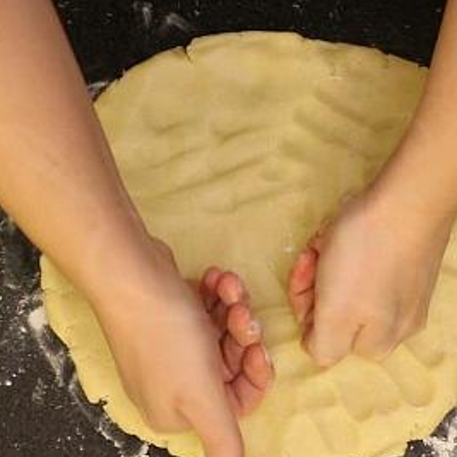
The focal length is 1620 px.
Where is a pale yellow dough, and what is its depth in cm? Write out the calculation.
Location: (261, 207)
Edges: (175, 50), (418, 437)
Apparent size = √((418 - 175)² + (437 - 50)²) = 457 px
Real size ≈ 27.0 cm
Distance from the camera = focal length · real size / apparent size = 1620 · 27.0 / 457 = 95.7 cm
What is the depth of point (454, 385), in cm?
93.2
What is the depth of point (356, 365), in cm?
93.1
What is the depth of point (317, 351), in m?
0.91
